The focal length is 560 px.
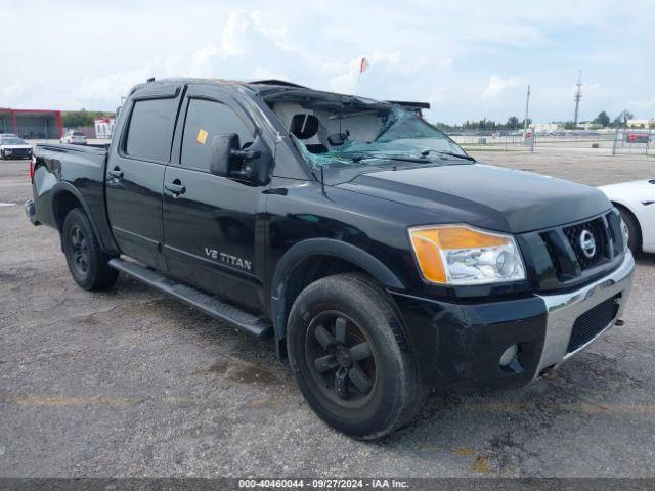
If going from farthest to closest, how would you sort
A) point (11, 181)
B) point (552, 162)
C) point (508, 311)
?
point (552, 162), point (11, 181), point (508, 311)

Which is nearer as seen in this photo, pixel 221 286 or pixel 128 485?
pixel 128 485

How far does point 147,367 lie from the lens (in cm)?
362

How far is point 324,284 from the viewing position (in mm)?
2717

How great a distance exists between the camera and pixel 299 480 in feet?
8.16

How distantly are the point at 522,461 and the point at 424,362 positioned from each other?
730 mm

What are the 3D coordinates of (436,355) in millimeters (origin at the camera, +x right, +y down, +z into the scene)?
(465, 469, 2373)

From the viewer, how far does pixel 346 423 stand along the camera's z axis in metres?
2.74

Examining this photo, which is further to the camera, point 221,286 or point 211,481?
point 221,286

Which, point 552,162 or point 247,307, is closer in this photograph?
point 247,307

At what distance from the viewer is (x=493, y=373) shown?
7.84 feet

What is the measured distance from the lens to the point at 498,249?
2.42 m

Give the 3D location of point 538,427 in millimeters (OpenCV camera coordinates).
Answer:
(1100, 945, 2896)

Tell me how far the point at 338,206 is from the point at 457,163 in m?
1.29

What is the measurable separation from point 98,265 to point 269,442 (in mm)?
2830

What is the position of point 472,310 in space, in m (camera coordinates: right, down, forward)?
(0.60, 0.27, 2.30)

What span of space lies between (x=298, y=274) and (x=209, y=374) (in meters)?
1.02

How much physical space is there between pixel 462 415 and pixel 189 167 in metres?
2.26

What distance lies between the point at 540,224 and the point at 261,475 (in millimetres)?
1716

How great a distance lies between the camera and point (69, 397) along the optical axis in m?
3.23

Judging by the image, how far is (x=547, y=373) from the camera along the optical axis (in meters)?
2.59

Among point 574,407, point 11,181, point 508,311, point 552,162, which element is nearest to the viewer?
point 508,311

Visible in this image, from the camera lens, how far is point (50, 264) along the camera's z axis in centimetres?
624
